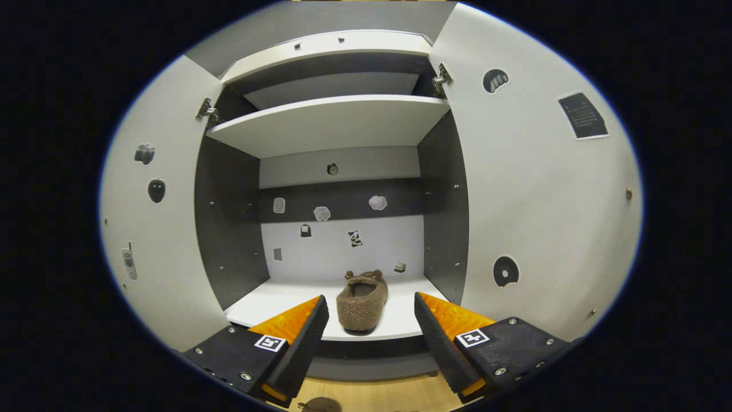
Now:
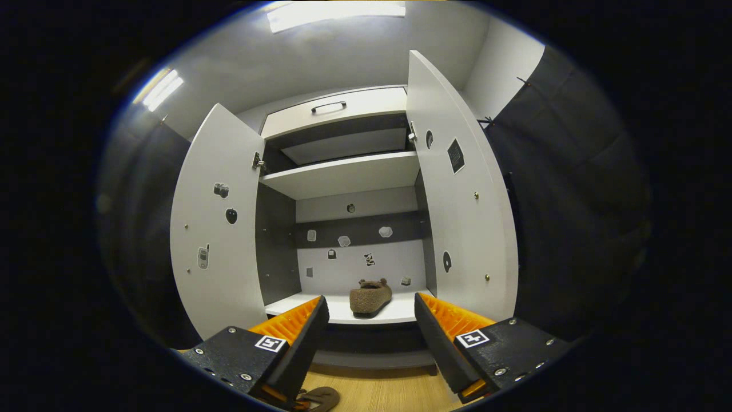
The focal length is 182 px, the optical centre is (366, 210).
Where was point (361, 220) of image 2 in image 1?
[345, 186]
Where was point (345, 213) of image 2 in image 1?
[324, 175]
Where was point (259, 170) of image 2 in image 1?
[206, 120]
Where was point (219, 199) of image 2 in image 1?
[140, 168]
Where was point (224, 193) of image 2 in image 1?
[148, 157]
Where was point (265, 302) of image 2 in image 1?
[223, 305]
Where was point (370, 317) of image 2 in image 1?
[367, 333]
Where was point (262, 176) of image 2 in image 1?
[210, 128]
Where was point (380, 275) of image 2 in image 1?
[369, 260]
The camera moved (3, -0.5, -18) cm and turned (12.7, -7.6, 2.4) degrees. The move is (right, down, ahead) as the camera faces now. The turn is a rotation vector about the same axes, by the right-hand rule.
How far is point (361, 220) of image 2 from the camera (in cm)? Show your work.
Same point in image 1: (345, 186)
Lens distortion: small
Without the rotation = (345, 186) rotated by (-12.7, 7.6, -2.4) degrees = (369, 227)
Disparity in x = 369 - 361 = 8 px, too small to triangulate
Depth ≈ 70.1 cm
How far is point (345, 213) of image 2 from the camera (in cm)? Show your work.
Same point in image 1: (324, 175)
Lens distortion: small
Without the rotation = (324, 175) rotated by (-12.7, 7.6, -2.4) degrees = (349, 217)
Disparity in x = 349 - 345 = 4 px, too small to triangulate
Depth ≈ 71.5 cm
